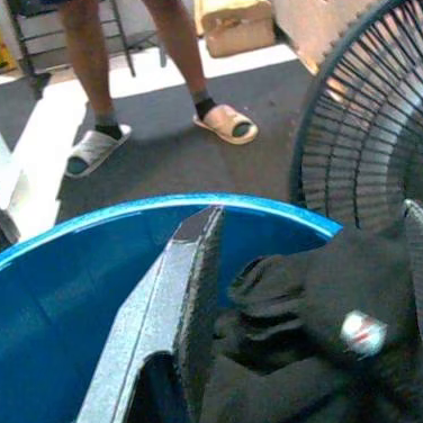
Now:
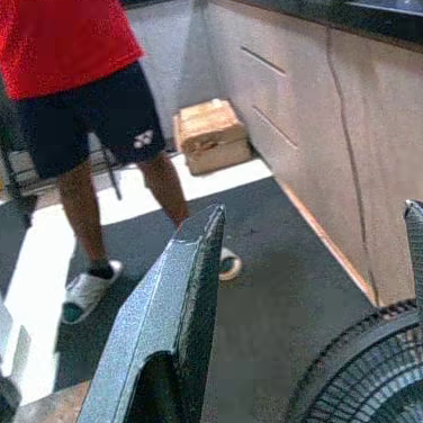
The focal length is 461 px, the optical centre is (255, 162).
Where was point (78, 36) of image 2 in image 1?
out of view
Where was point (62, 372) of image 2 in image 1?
[62, 216]
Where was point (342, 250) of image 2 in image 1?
hidden
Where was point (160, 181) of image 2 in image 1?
[174, 31]
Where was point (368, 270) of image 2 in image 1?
hidden
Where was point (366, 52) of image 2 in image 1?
out of view
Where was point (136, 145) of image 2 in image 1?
out of view
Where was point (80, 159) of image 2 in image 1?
out of view
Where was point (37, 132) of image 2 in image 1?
out of view
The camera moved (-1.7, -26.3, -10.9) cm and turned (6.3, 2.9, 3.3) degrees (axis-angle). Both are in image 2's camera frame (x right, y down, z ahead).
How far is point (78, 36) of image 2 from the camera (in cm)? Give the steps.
In image 1: out of view, so can't triangulate
Depth ~ 106.7 cm
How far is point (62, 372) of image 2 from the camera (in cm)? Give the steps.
In image 1: (62, 216)
Lens distortion: small
Without the rotation = (62, 216) rotated by (-6.3, -2.9, -3.3) degrees = (35, 282)
Shift in y = 282 - 372 = -90 px
Pixels from centre = 282 - 162 = 120 px
Depth = (focal length * move down - pixels from centre * move ahead) / shift = (461 * (-26.3) - 120 * (-10.9)) / (-90) = (-12124.3 - (-1308)) / (-90) = -10816.3 / (-90) = 120.2 cm
